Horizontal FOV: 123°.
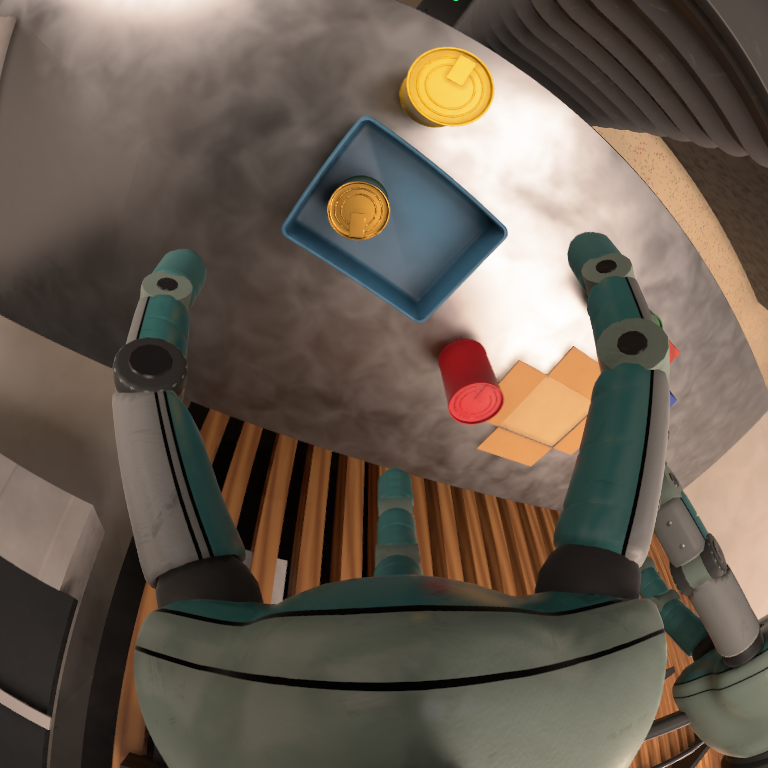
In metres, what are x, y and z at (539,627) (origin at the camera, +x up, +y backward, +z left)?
(-0.025, -0.028, -0.016)

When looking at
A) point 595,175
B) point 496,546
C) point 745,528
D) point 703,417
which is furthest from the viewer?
point 745,528

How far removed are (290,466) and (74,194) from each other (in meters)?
1.02

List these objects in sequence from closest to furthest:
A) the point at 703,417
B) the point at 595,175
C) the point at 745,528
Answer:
the point at 595,175, the point at 703,417, the point at 745,528

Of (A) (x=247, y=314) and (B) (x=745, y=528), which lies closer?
(A) (x=247, y=314)

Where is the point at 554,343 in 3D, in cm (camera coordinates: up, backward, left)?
(5.7, -45.8, -23.8)

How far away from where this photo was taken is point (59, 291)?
37.1 cm

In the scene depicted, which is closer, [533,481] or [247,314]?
[247,314]

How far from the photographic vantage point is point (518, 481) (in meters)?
0.67

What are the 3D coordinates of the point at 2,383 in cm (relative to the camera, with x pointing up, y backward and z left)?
(0.3, -109.4, 199.5)

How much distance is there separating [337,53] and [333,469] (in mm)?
1392

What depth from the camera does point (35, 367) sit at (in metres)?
1.28

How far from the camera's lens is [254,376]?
488 millimetres

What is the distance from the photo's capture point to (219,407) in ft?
1.73

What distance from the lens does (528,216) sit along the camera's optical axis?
0.35m

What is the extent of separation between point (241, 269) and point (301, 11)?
30.0cm

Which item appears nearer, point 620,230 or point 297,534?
point 620,230

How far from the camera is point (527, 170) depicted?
12.28 inches

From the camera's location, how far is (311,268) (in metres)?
0.39

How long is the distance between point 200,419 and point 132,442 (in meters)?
1.41

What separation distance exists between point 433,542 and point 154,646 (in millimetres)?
1407

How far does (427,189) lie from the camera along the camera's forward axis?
0.33 metres

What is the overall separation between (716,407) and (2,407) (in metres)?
2.69
